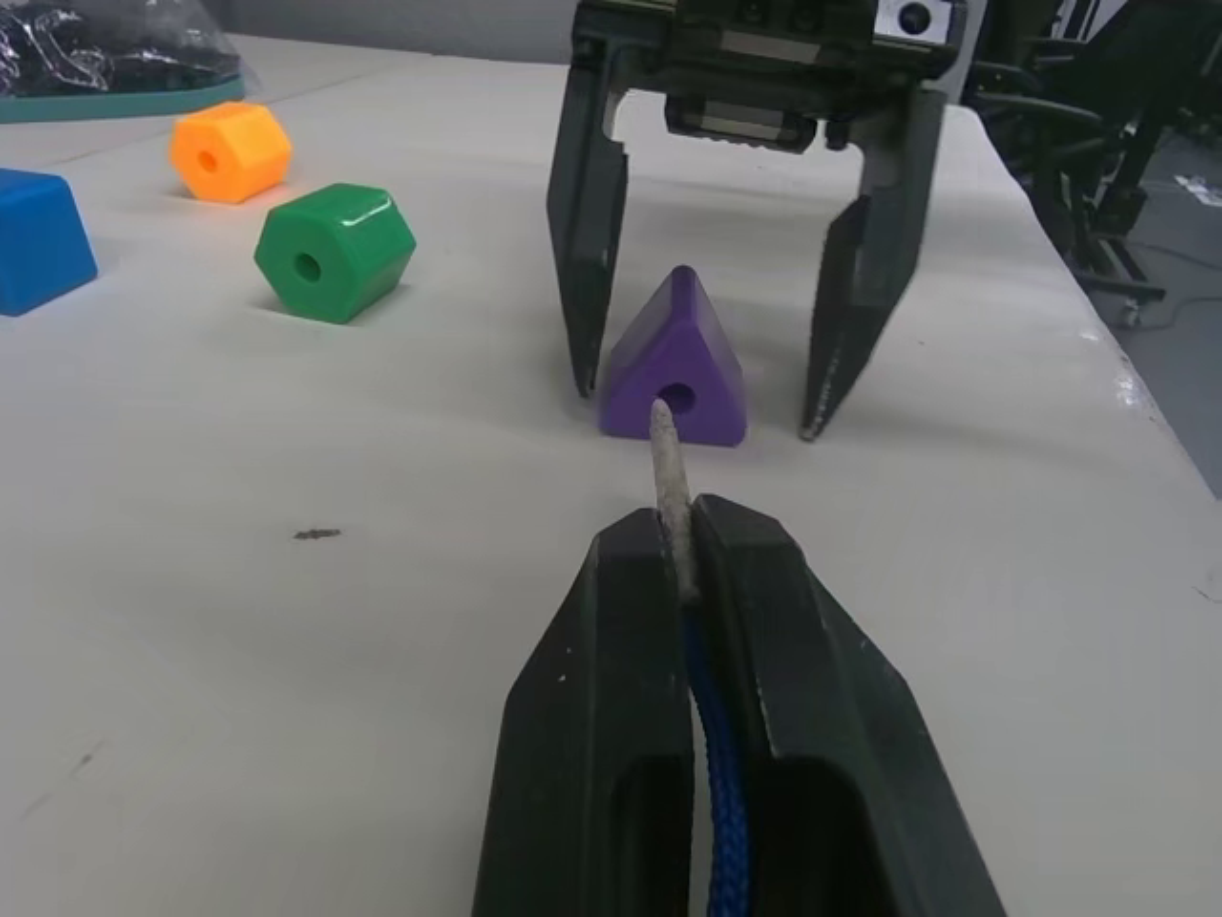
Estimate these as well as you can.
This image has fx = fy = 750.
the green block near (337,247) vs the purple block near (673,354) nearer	The purple block
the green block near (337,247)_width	3.9 cm
